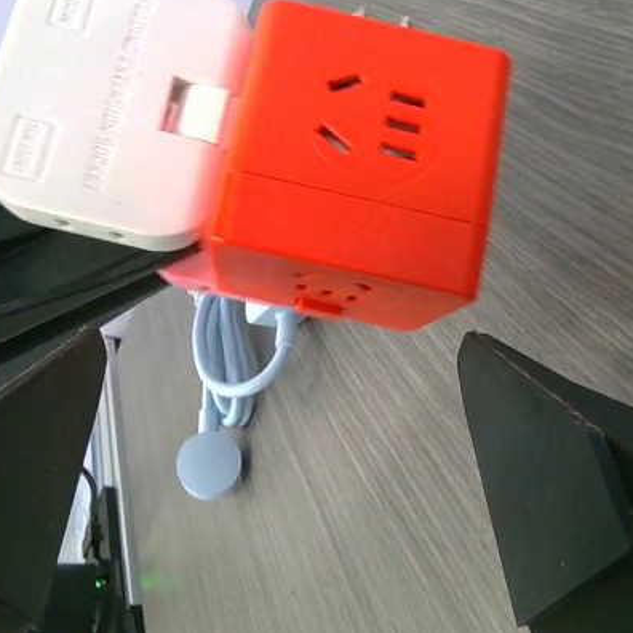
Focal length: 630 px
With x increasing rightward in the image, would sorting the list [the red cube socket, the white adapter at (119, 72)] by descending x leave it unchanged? Yes
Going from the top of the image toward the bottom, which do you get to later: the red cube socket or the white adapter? The red cube socket
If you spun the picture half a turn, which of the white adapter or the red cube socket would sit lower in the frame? The white adapter
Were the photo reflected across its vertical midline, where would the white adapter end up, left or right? Right
